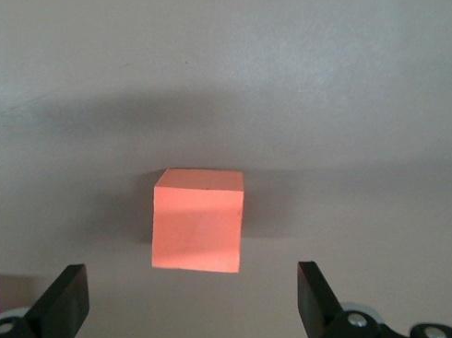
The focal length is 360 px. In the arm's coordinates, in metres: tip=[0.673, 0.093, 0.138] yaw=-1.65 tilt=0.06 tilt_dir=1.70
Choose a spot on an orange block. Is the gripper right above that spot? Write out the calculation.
Orange block: pixel (197, 203)
Spot straight below the gripper: (207, 208)
Offset right in the image: about -0.006 m
Offset up in the image: about 0.005 m
Image right, in the arm's axes = (cos(yaw), sin(yaw)) = (cos(-1.65), sin(-1.65)) = (-0.079, -0.997)
Image up, in the arm's axes = (-sin(yaw), cos(yaw)) = (0.997, -0.079)
Move = offset right * image right + offset up * image up = -0.006 * (-0.079, -0.997) + 0.005 * (0.997, -0.079) = (0.005, 0.006) m
New position = tip + move = (0.673, 0.093) + (0.005, 0.006) = (0.678, 0.099) m
Length of the move = sqrt(0.005^2 + 0.006^2) = 0.008 m
Lined up (within 0.02 m)? 0.008 < 0.02, so yes
